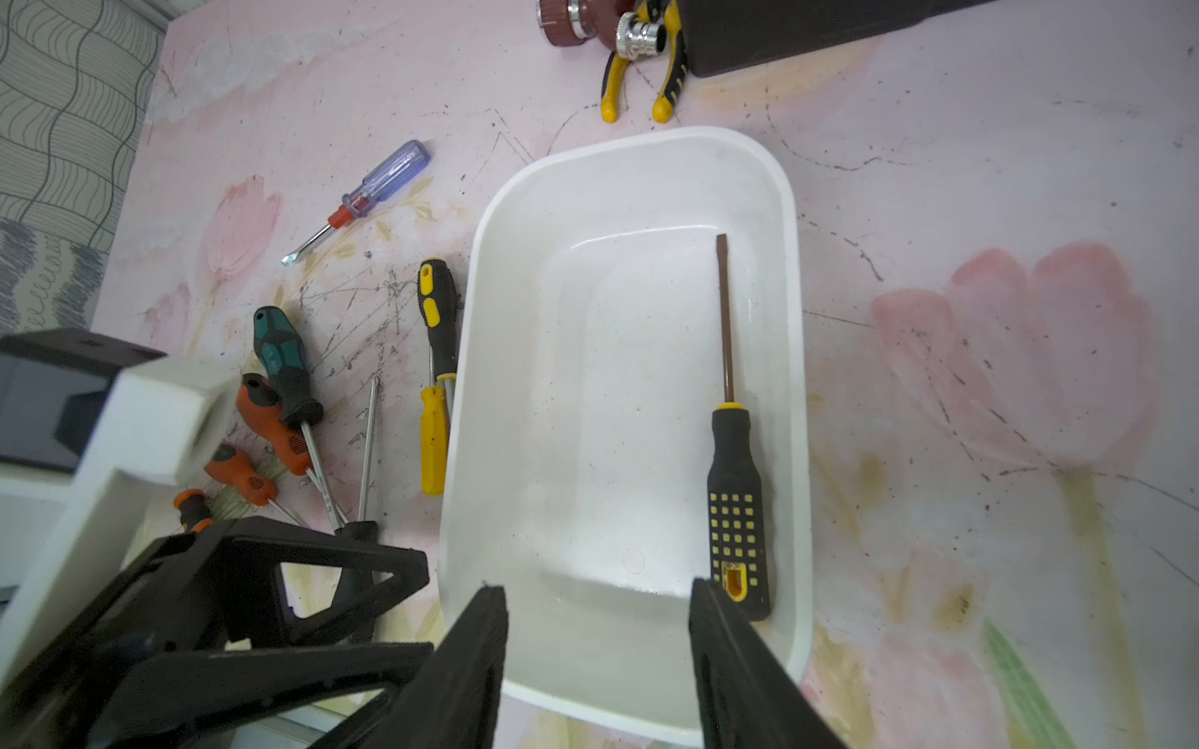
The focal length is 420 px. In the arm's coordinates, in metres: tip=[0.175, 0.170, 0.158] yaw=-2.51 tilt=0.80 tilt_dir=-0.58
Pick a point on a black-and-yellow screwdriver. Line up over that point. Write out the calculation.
Black-and-yellow screwdriver: at (734, 482)
Spot straight below the gripper: (687, 541)
Offset right in the picture ≈ 0.027 m
Offset up in the picture ≈ 0.029 m
Picture right, in the arm's axes = (cos(yaw), sin(yaw)) = (cos(-2.51), sin(-2.51)) = (-0.807, -0.590)
Picture up, in the arm's axes = (-sin(yaw), cos(yaw)) = (0.590, -0.807)
Move = offset right × picture right + offset up × picture up = 0.027 × (-0.807, -0.590) + 0.029 × (0.590, -0.807) = (-0.005, -0.039) m
New position = tip + move = (0.175, 0.170) + (-0.005, -0.039) = (0.170, 0.131) m
Length of the move = √((-0.005)² + (-0.039)²) = 0.039 m
Already lined up (within 0.02 m)? 0.039 ≥ 0.02, so no
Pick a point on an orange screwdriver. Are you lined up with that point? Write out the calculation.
Orange screwdriver: at (231, 466)
Spot straight below the gripper: (687, 541)
Offset right in the picture ≈ -0.362 m
Offset up in the picture ≈ 0.039 m
Picture right, in the arm's axes = (cos(yaw), sin(yaw)) = (cos(-2.51), sin(-2.51)) = (-0.807, -0.590)
Picture up, in the arm's axes = (-sin(yaw), cos(yaw)) = (0.590, -0.807)
Move = offset right × picture right + offset up × picture up = -0.362 × (-0.807, -0.590) + 0.039 × (0.590, -0.807) = (0.315, 0.182) m
New position = tip + move = (0.175, 0.170) + (0.315, 0.182) = (0.490, 0.352) m
Length of the move = √(0.315² + 0.182²) = 0.364 m
Lined up (within 0.02 m)? 0.364 ≥ 0.02, so no
